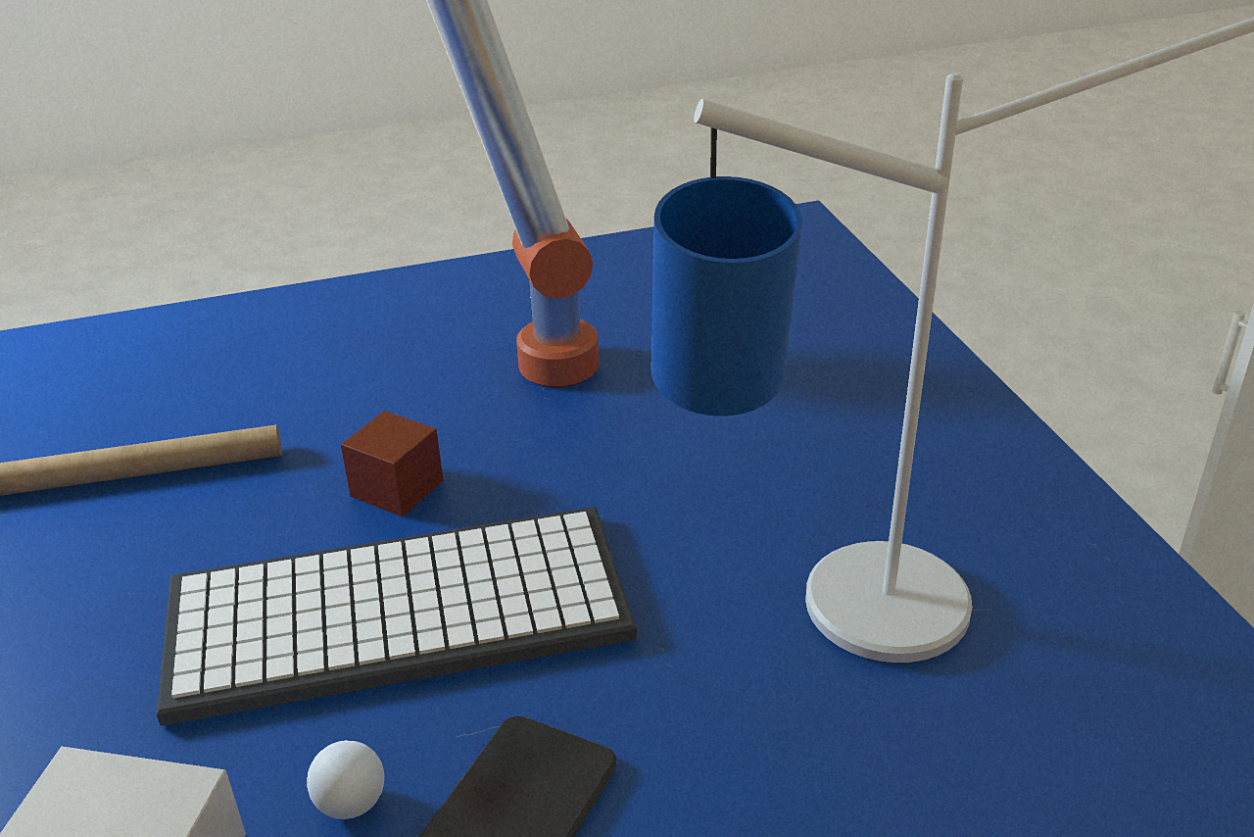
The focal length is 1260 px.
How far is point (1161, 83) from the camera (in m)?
3.796
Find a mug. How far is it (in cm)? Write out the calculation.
Pixel: (723, 300)
Edges: (724, 415), (728, 177)
Apparent size = sqrt((728 - 724)^2 + (415 - 177)^2) = 238 px
Real size: about 12.5 cm
Depth = focal length * real size / apparent size = 1260 * 12.5 / 238 = 66.2 cm
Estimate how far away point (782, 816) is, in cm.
71.4
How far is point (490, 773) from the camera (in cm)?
73.3
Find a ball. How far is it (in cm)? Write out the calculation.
Pixel: (345, 779)
Edges: (345, 741), (345, 818)
Apparent size = 818 - 741 = 77 px
Real size: about 4.2 cm
Depth = focal length * real size / apparent size = 1260 * 4.2 / 77 = 68.7 cm
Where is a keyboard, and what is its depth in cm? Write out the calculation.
Pixel: (388, 614)
Edges: (163, 651), (616, 569)
Apparent size = sqrt((616 - 163)^2 + (651 - 569)^2) = 460 px
Real size: about 29.9 cm
Depth = focal length * real size / apparent size = 1260 * 29.9 / 460 = 81.9 cm
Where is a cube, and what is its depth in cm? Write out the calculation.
Pixel: (392, 463)
Edges: (341, 445), (442, 481)
Apparent size = sqrt((442 - 341)^2 + (481 - 445)^2) = 107 px
Real size: about 8.3 cm
Depth = focal length * real size / apparent size = 1260 * 8.3 / 107 = 97.7 cm
